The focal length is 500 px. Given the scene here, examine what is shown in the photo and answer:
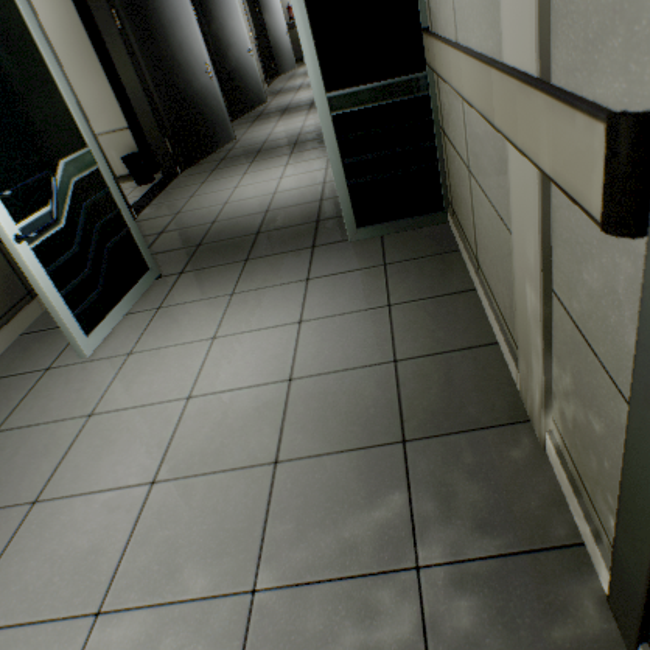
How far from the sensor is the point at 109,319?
128 inches

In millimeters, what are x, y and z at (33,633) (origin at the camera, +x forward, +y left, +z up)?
(1632, 883, -947)

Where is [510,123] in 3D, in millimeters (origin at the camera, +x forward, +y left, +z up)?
(1221, -475, 512)

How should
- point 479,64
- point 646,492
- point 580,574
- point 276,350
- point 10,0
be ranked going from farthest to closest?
point 10,0, point 276,350, point 479,64, point 580,574, point 646,492

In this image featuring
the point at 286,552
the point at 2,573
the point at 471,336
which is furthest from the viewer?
the point at 471,336

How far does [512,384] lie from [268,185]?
3923 mm

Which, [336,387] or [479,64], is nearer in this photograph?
[479,64]

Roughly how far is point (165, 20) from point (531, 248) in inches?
259

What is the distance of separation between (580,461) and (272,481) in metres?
1.08

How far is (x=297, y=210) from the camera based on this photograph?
4.36 metres

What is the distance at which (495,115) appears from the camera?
1.37 m

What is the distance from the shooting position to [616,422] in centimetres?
100

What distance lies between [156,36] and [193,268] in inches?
155

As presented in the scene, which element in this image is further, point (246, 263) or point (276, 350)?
point (246, 263)

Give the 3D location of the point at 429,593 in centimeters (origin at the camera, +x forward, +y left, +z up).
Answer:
(137, -30, -75)

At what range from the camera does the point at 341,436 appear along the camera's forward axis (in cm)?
197

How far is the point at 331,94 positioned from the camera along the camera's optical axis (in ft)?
9.95

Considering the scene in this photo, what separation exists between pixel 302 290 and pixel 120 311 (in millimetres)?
1203

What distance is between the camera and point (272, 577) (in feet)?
5.09

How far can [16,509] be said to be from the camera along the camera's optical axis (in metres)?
2.13

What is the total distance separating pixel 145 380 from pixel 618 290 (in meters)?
2.35

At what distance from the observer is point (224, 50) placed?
8983 mm

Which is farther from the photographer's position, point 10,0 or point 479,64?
point 10,0
